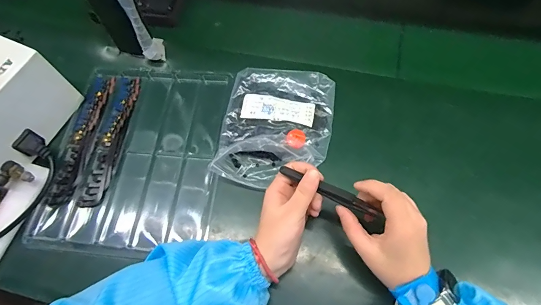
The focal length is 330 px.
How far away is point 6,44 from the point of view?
1.301 ft

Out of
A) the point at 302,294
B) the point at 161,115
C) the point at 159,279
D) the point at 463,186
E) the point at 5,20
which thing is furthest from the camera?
the point at 5,20

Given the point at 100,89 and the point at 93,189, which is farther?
the point at 100,89

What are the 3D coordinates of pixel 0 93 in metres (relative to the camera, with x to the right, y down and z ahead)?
(-0.310, -0.068, 0.374)

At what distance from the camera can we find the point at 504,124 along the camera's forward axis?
0.431 meters

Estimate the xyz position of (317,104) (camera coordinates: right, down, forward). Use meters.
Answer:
(0.065, -0.066, 0.449)

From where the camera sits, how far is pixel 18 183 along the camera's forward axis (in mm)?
423

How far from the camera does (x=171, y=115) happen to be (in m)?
0.468

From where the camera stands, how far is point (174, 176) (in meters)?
0.422

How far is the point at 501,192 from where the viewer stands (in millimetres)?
396

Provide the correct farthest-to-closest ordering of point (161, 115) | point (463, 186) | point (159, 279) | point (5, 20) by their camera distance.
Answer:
point (5, 20), point (161, 115), point (463, 186), point (159, 279)

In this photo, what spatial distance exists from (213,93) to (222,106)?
1.12 inches

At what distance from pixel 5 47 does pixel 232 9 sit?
0.340 metres

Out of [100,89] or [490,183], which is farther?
[100,89]

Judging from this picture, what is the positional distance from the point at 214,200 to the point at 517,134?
40.1 centimetres

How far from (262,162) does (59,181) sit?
0.269 m

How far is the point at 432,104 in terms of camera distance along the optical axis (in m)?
0.443

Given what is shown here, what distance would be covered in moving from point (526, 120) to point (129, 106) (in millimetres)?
545

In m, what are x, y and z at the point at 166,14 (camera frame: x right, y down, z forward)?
(-0.172, -0.228, 0.541)

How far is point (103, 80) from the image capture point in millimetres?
497

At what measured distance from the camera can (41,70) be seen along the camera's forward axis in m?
0.401

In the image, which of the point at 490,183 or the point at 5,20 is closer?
the point at 490,183

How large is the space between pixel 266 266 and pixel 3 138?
1.152 ft
